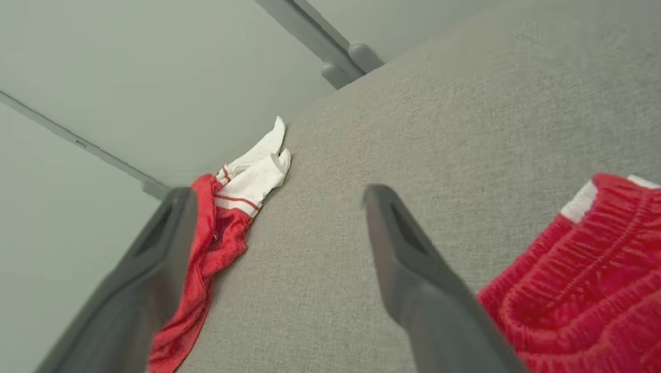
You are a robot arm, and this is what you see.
camera depth of the surface at 177,352: 42.0 centimetres
farther item, the surface at 170,176 vs the surface at 427,328: the surface at 170,176
the surface at 605,112 distance from viewpoint: 24.2 centimetres
d(the surface at 427,328, the surface at 177,352): 40.7 centimetres
the surface at 331,196 z-depth: 37.1 centimetres
the surface at 76,236 depth (from camera): 121.7 centimetres
the surface at 514,235 distance to camera: 24.1 centimetres
